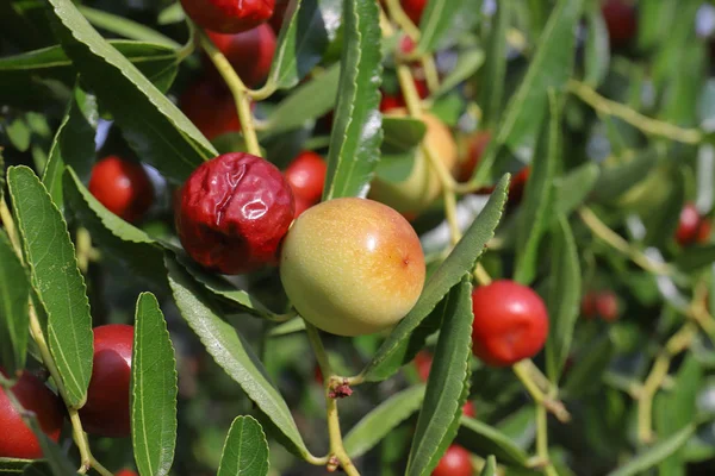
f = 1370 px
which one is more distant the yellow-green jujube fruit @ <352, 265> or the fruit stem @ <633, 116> fruit stem
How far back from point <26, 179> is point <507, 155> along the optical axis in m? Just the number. 0.105
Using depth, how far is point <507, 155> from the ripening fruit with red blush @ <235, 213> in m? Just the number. 0.107
